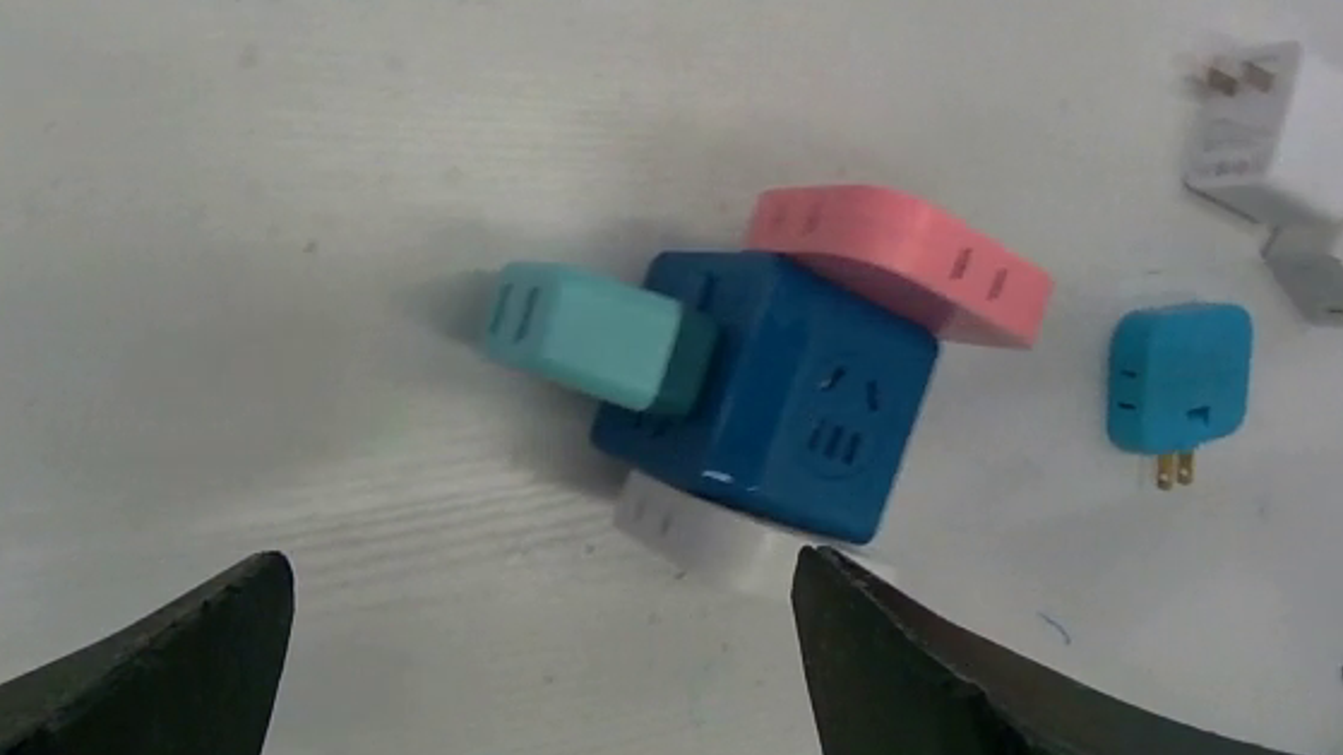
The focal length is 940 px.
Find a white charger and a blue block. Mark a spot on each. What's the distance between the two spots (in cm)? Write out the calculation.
White charger: at (721, 547), depth ≈ 21.1 cm
Blue block: at (798, 431), depth ≈ 22.4 cm
Difference across the image ≈ 3.2 cm
Depth difference = 22.4 - 21.1 = 1.3 cm
Distance = √(difference across the image² + depth difference²) = √(3.2² + 1.3²) = 3.5 cm
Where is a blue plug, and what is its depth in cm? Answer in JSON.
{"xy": [1183, 359], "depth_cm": 35.3}
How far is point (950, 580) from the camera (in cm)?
34.0
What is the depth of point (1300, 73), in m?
0.335
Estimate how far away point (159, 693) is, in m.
0.100
